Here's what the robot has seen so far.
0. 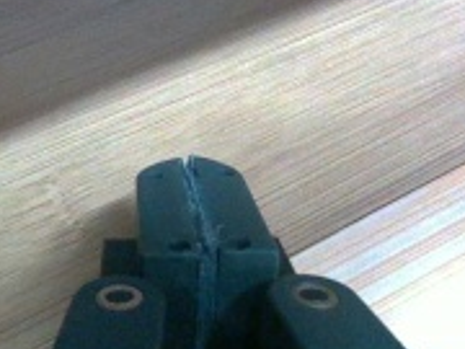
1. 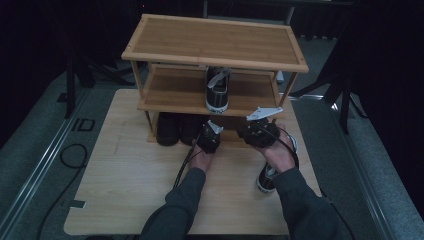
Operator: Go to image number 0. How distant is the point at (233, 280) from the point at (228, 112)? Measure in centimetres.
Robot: Approximately 6.7 centimetres
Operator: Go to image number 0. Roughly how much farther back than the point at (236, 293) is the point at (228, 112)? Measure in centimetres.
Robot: Approximately 6.0 centimetres
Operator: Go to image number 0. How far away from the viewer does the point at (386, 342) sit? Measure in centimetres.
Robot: Approximately 6.6 centimetres
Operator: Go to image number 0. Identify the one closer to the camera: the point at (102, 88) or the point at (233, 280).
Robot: The point at (233, 280)
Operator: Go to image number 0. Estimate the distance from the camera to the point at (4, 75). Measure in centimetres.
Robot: Approximately 13.7 centimetres
